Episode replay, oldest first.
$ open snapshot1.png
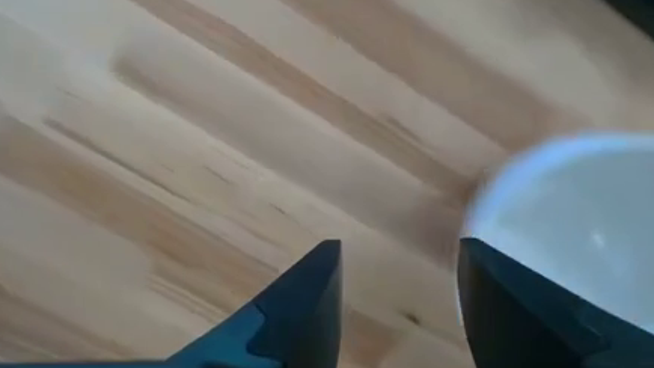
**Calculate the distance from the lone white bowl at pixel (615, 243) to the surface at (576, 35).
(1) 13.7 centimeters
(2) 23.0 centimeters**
(1) 13.7 centimeters

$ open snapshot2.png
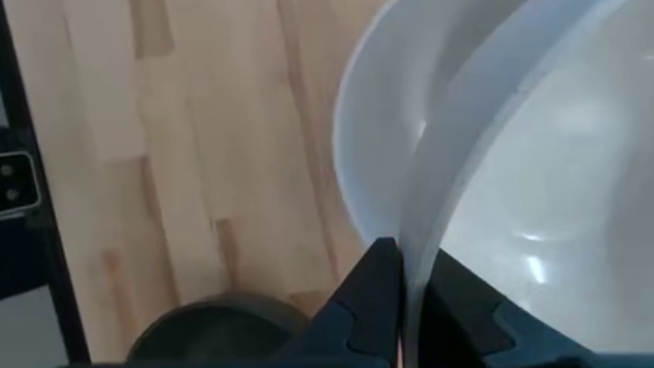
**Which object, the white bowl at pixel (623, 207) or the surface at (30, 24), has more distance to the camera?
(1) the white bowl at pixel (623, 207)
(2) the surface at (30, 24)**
(2) the surface at (30, 24)

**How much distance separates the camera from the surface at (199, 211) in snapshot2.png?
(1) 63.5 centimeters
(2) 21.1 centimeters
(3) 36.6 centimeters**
(3) 36.6 centimeters

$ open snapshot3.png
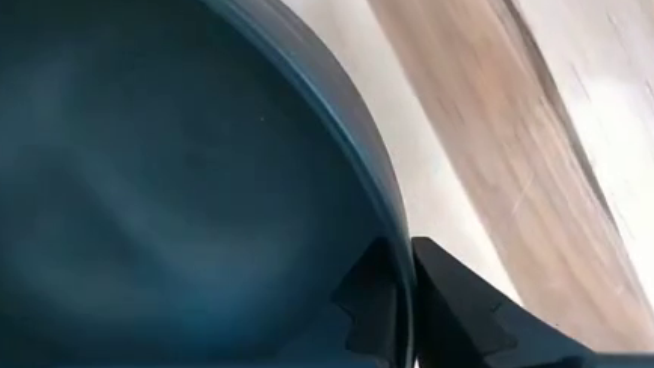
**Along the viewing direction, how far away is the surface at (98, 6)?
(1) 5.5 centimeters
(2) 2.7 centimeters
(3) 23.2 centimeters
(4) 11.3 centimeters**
(4) 11.3 centimeters

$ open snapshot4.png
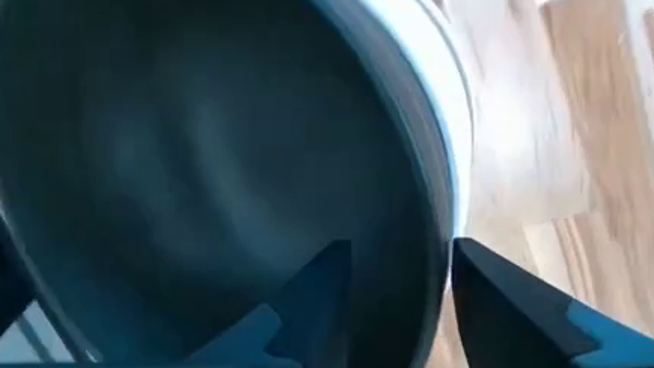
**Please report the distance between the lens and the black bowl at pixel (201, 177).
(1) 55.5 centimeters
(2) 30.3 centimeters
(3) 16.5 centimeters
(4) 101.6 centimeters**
(3) 16.5 centimeters

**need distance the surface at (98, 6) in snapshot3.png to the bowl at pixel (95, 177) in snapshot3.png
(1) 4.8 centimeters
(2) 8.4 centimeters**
(1) 4.8 centimeters

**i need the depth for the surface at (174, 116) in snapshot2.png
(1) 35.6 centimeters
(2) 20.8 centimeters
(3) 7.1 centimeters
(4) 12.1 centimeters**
(1) 35.6 centimeters

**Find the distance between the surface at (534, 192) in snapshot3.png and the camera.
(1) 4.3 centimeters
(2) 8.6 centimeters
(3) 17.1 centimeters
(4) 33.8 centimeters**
(3) 17.1 centimeters

